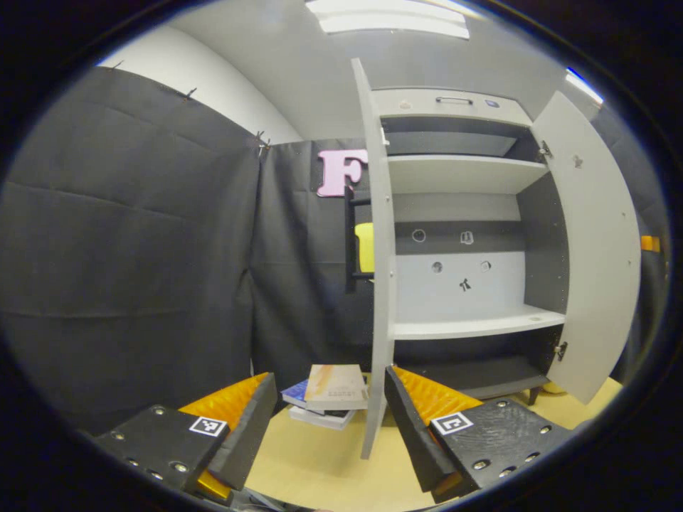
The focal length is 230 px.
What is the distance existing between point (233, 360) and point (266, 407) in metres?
0.98

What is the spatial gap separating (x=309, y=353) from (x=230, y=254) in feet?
2.20

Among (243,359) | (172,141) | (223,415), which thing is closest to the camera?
(223,415)

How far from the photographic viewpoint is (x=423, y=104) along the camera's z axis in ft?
1.60

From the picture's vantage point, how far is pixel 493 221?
2.301 ft

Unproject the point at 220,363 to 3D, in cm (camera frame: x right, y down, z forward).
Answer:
(-51.8, 53.6, 78.3)

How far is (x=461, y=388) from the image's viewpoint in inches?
18.29

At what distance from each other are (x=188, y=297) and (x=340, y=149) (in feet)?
3.98

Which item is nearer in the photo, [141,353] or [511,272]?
[141,353]

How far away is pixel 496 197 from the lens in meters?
0.70

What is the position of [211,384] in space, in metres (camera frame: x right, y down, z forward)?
(-0.537, 0.622, 0.701)

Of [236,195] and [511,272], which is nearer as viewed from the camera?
[511,272]

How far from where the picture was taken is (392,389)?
11.9cm

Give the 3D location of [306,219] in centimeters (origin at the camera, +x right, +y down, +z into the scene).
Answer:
(-17.2, -21.1, 112.4)

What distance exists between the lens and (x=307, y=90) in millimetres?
2023

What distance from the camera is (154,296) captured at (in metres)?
0.58

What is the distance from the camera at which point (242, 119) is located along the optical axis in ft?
5.18

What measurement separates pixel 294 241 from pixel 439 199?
704 millimetres

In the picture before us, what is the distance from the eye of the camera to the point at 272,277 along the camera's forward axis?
3.537 feet

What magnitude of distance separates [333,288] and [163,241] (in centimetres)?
76.5

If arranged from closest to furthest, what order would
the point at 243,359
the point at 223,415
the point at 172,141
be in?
1. the point at 223,415
2. the point at 172,141
3. the point at 243,359

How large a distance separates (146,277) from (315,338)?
0.81m

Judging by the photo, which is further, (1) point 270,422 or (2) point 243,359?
(2) point 243,359
